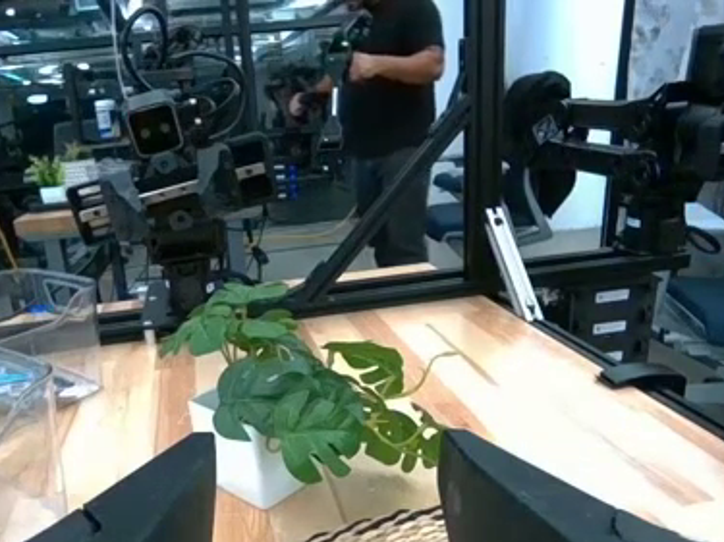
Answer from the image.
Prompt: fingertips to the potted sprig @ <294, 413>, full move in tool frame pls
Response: 1 mm to the left, 87 mm down, 204 mm forward

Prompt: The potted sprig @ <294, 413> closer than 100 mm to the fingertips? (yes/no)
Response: No

